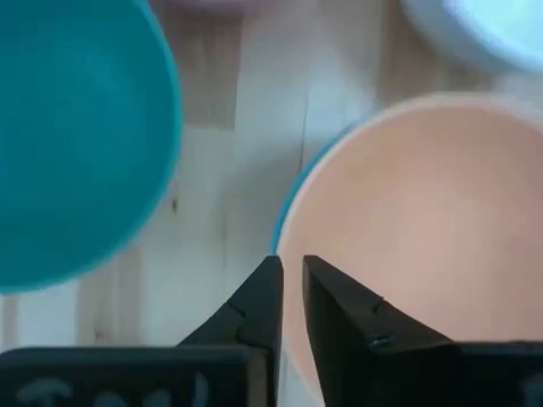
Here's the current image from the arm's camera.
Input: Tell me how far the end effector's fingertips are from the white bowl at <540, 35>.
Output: Estimated at 0.246 metres.
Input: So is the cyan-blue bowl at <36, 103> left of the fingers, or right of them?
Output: It's left for the cyan-blue bowl at <36, 103>.
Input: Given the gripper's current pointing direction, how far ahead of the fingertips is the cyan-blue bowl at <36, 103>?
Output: 0.113 metres more.
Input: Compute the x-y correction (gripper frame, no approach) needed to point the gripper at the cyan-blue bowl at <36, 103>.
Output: The gripper should go 0.132 metres to the left and 0.038 metres up.
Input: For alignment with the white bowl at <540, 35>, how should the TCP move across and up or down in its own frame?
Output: The alignment correction needed for the white bowl at <540, 35> in the gripper's own frame is 0.171 metres to the right and 0.076 metres up.
